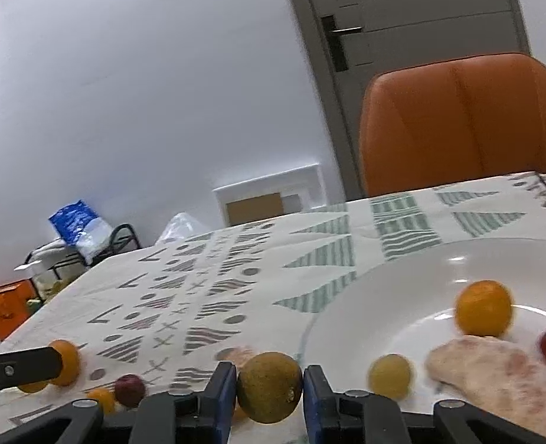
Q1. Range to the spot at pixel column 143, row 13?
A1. 1.711 m

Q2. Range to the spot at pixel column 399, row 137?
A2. 0.752 m

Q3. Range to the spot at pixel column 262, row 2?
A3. 1.616 m

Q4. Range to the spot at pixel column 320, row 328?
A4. 0.267 m

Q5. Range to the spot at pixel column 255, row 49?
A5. 1.691 m

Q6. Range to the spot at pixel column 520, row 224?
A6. 0.383 m

